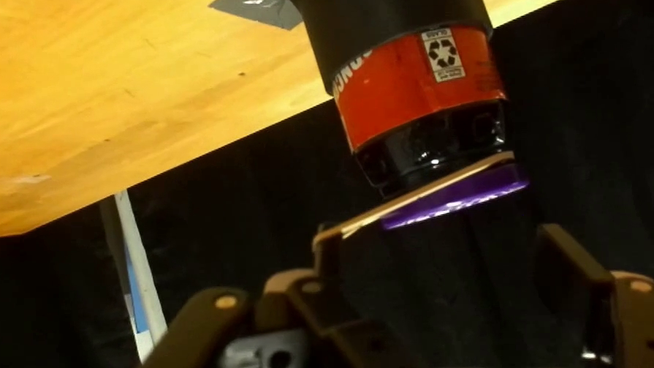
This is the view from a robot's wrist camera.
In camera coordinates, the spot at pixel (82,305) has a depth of 899 mm.
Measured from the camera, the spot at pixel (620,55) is 646 mm away.
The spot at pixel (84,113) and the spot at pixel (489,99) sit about 287 mm from each other.
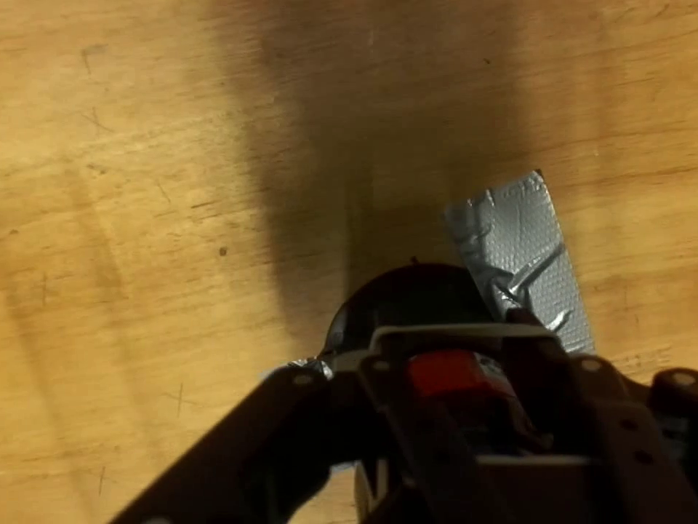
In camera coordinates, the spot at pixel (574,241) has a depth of 254 mm.
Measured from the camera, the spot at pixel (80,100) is 241 mm away.
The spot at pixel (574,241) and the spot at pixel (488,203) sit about 48 mm from each other.
